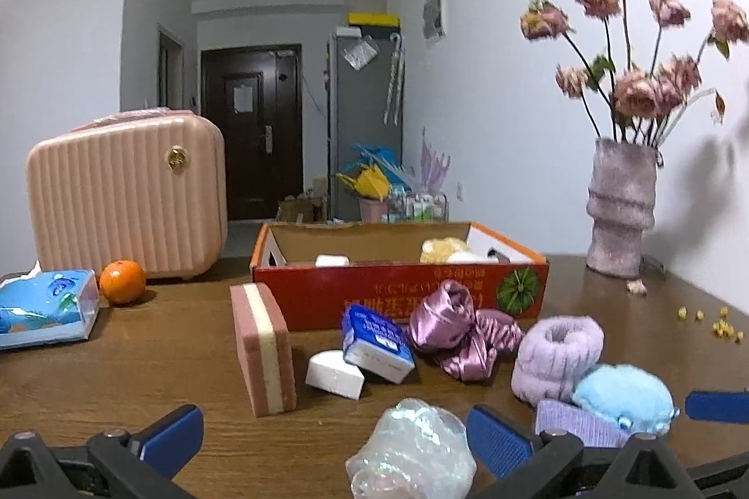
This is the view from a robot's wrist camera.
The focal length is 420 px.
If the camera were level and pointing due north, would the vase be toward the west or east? east
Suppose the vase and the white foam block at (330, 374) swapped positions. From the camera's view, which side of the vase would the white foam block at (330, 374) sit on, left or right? right
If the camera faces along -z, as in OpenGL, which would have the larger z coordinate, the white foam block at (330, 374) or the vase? the white foam block
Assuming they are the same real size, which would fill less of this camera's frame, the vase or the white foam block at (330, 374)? the vase
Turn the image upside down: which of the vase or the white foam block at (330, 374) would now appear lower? the vase
